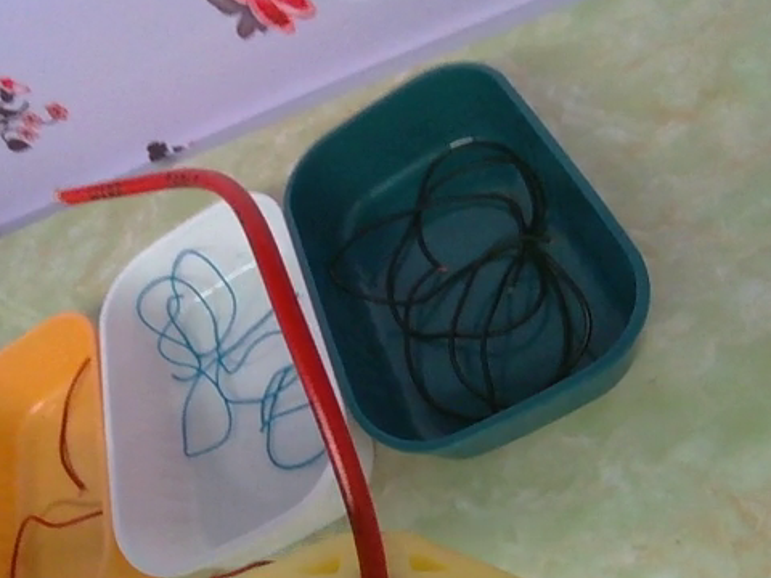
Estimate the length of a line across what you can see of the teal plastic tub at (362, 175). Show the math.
Real size ≈ 16.4 cm
Edges: (330, 354), (586, 183)
Size in the image = √((586 - 330)² + (354 - 183)²) = 308 px
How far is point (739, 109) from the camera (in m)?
0.38
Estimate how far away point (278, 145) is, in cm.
55.8
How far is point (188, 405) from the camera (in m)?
0.47
